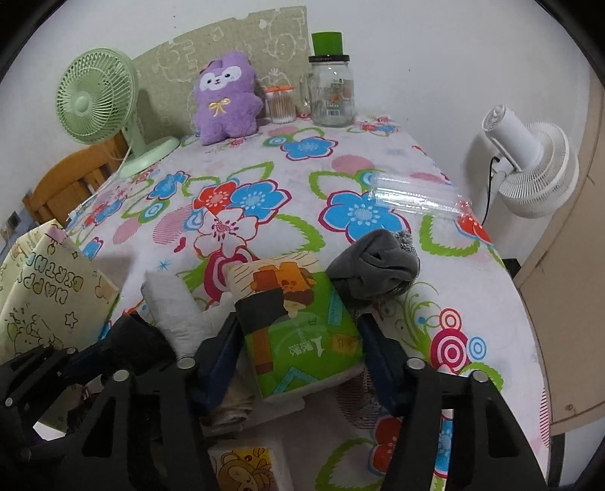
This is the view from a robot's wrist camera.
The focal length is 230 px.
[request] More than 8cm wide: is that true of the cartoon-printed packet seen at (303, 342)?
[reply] Nope.
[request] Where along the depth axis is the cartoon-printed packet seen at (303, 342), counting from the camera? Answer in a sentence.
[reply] The distance between the camera and the cartoon-printed packet seen at (303, 342) comes out to 9.4cm.
